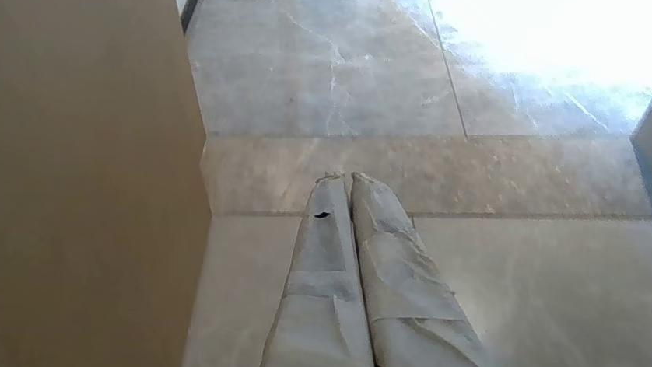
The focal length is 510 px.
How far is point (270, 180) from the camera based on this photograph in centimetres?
110.7

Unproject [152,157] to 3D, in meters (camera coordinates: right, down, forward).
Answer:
(-0.240, -0.036, 0.693)

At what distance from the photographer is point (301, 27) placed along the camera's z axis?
1.594 m

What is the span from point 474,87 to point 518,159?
0.282 meters

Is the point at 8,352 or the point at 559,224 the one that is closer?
the point at 8,352

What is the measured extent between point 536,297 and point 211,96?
909 millimetres

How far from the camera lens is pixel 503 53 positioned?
149.4 centimetres

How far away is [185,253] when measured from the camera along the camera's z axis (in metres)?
0.839

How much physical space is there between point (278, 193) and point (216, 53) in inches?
24.13

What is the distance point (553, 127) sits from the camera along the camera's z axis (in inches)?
49.11

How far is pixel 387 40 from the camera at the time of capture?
153.9cm

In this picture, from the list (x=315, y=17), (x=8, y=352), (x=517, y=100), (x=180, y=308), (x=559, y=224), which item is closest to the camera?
(x=8, y=352)

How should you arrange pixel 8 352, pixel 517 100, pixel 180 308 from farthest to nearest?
pixel 517 100, pixel 180 308, pixel 8 352

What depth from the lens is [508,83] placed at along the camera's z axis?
1.383 m

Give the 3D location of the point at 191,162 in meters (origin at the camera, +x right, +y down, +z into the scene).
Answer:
(-0.237, -0.036, 0.887)

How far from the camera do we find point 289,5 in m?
1.706

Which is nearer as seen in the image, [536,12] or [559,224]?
[559,224]

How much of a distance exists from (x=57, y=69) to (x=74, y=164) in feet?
0.287

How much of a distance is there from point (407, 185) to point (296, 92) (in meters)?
0.427

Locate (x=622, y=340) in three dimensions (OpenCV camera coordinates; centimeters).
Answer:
(48.9, 26.0, 84.2)

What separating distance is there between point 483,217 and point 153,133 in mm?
664

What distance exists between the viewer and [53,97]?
1.442ft
